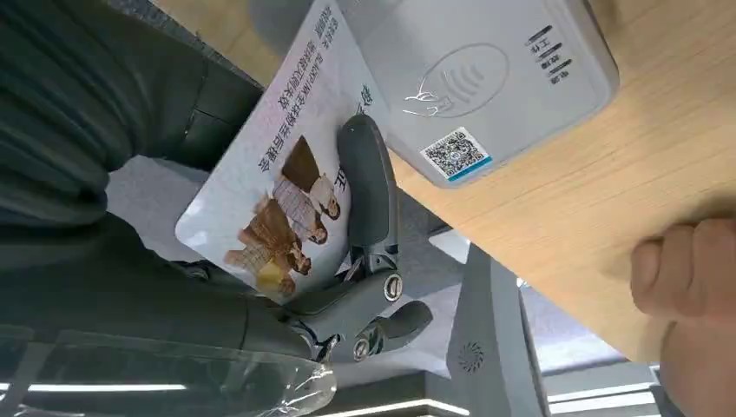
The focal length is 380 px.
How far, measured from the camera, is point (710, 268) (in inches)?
9.16

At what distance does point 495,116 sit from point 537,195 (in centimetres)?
10.2

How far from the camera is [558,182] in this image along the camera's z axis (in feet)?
0.747

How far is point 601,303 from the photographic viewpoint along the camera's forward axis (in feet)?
1.153

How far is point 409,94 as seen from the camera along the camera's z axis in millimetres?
150

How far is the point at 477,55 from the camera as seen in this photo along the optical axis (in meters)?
0.137

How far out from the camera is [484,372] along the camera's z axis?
110.5cm

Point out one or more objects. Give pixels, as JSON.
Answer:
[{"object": "white printed plastic card", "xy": [279, 174]}]

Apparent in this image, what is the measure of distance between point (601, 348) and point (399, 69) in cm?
301.4

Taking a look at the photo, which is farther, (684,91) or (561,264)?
(561,264)

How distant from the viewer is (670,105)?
0.602 feet

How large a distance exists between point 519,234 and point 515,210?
0.028 m

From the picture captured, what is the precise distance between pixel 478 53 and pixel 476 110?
25 millimetres

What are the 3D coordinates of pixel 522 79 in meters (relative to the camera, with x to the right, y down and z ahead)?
(0.059, -0.051, 0.144)

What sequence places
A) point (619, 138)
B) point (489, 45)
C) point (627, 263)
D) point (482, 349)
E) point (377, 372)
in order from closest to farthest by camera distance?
point (489, 45) → point (619, 138) → point (627, 263) → point (482, 349) → point (377, 372)

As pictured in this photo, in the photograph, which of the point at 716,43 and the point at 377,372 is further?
the point at 377,372

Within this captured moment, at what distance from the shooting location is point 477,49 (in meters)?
0.135

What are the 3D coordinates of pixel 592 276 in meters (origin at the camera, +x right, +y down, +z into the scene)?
(0.188, 0.055, 0.313)
